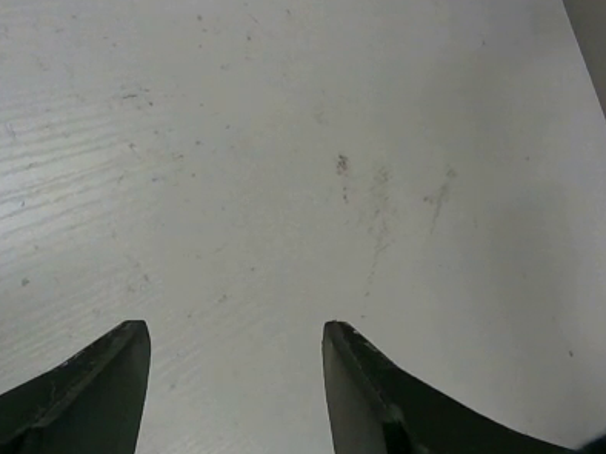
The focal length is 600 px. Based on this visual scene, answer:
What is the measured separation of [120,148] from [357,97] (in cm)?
15.1

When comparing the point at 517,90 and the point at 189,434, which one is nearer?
the point at 189,434

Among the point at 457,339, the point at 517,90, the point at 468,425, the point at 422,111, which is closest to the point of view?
the point at 468,425

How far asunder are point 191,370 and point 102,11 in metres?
0.14

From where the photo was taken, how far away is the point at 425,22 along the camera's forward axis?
0.40 m

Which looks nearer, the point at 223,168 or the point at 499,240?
the point at 223,168

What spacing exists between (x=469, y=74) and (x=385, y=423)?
378mm

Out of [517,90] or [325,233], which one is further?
[517,90]

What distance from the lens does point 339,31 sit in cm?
33.4

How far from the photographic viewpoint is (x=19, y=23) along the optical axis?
20.7 cm

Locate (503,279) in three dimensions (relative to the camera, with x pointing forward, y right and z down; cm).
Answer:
(39.5, 12.8, 3.4)

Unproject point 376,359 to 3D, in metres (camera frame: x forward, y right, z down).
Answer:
(0.114, 0.014, 0.025)

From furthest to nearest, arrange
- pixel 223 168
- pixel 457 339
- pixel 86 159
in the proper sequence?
1. pixel 457 339
2. pixel 223 168
3. pixel 86 159

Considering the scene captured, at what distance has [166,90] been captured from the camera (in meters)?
0.24

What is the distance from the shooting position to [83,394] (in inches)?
3.72

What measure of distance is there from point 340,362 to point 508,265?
12.19 inches

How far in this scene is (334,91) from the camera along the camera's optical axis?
0.32 metres

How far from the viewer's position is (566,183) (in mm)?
495

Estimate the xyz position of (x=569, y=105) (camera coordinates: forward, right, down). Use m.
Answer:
(0.534, 0.225, -0.102)

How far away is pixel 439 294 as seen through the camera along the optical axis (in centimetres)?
34.2

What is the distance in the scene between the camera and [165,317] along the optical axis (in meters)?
0.22

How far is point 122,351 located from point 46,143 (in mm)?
111

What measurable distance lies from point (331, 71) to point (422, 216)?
0.10 meters
